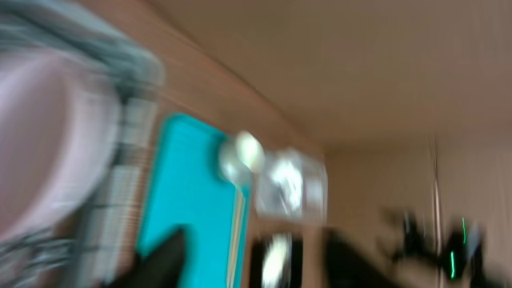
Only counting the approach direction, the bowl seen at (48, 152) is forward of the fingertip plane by 144 millimetres.
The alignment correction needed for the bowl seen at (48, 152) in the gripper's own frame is 196 millimetres left and 41 millimetres down.
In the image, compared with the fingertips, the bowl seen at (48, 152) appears higher.
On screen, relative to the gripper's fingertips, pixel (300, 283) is lower.
